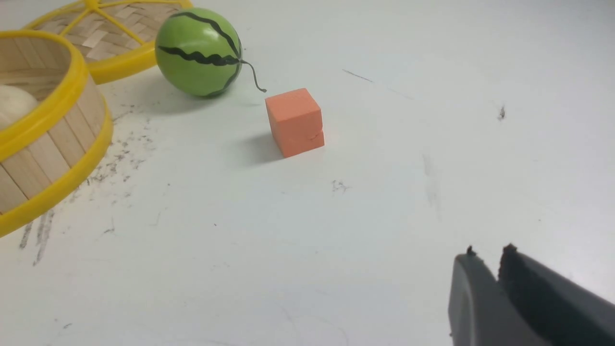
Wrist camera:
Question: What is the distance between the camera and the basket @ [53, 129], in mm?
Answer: In this image, the depth of the basket @ [53, 129] is roughly 311 mm.

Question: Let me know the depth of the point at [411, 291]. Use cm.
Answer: Seen from the camera, the point at [411, 291] lies at a depth of 24.7 cm.

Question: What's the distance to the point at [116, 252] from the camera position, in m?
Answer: Seen from the camera, the point at [116, 252] lies at a depth of 0.289 m.

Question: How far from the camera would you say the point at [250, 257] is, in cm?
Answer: The camera is separated from the point at [250, 257] by 27.5 cm.

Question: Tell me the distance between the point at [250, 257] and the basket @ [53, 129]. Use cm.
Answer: The point at [250, 257] and the basket @ [53, 129] are 17.2 cm apart.

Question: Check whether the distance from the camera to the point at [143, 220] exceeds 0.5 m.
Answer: No

